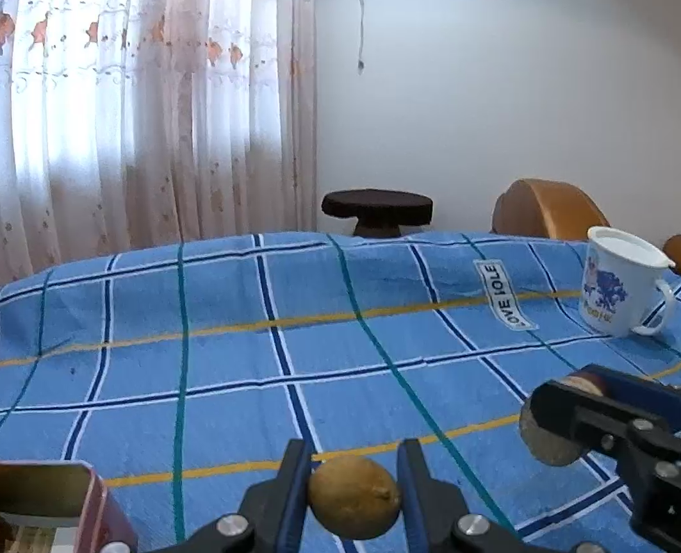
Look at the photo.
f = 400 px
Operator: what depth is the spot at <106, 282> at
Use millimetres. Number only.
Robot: 333
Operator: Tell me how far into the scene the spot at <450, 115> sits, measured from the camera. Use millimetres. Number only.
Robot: 2248
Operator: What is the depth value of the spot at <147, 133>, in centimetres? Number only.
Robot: 117.6
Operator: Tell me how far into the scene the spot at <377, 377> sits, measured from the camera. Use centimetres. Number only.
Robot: 27.0
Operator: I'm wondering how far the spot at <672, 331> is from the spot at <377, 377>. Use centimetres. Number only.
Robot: 34.6
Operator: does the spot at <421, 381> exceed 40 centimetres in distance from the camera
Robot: Nope
